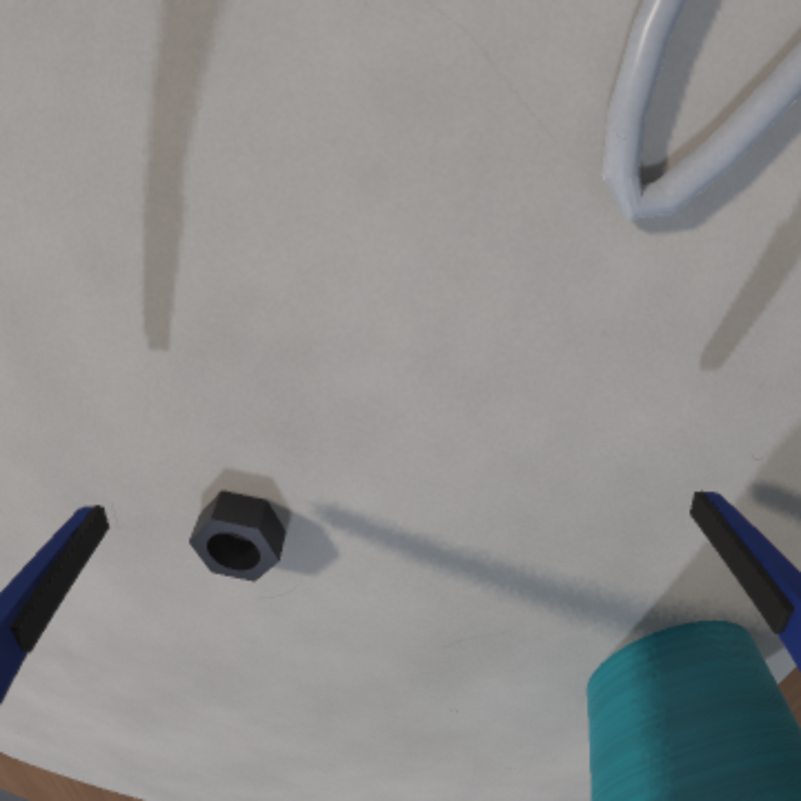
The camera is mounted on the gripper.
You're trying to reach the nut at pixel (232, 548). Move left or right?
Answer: Confirmed: left.
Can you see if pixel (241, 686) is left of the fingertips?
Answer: Yes
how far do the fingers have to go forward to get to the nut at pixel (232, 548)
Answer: I'd say 26 millimeters.
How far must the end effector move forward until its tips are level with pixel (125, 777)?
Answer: Around 65 millimeters forward.
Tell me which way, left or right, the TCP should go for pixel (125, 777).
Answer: From what I can see, left.
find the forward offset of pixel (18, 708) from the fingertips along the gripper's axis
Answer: Roughly 57 millimeters ahead of the tips.
